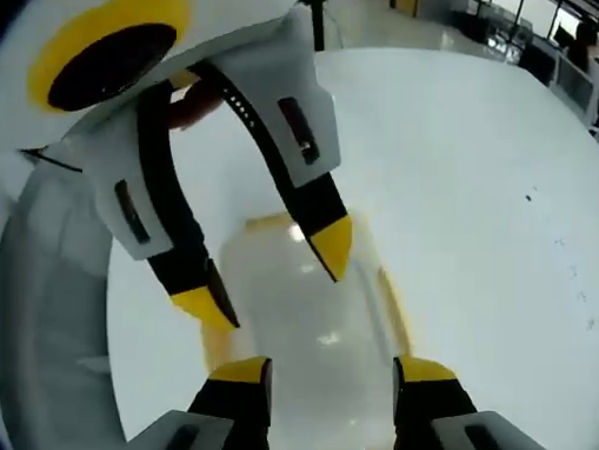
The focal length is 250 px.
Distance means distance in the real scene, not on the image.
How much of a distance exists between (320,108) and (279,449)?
248 millimetres

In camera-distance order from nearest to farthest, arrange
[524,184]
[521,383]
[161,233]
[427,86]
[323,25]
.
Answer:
[161,233]
[521,383]
[524,184]
[427,86]
[323,25]

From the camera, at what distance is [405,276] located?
0.710 ft

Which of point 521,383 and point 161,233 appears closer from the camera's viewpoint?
point 161,233

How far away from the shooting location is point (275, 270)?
238 mm

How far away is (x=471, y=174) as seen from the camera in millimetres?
266

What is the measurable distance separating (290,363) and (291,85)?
0.204 metres

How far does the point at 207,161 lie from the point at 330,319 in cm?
26.4

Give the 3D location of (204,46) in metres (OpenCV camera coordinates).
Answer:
(-0.030, -0.052, 0.056)

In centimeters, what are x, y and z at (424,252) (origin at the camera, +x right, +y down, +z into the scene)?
(12.4, 2.7, 22.5)

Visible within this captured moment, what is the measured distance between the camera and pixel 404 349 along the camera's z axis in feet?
0.603

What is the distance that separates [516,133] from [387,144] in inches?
11.03

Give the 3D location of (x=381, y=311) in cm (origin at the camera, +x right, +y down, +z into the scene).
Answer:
(7.2, 7.7, 20.4)

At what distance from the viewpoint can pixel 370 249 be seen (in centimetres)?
23.5

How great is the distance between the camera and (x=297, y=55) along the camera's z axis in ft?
0.226

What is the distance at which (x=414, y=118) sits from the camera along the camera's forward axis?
0.331 meters

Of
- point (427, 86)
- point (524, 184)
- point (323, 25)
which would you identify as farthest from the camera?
point (323, 25)

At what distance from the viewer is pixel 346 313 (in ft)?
0.682

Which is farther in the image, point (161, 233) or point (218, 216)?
point (218, 216)

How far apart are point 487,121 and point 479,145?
3.63 inches

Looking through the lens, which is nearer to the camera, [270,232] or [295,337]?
[295,337]

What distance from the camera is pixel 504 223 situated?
0.226m

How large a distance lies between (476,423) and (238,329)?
0.685 ft
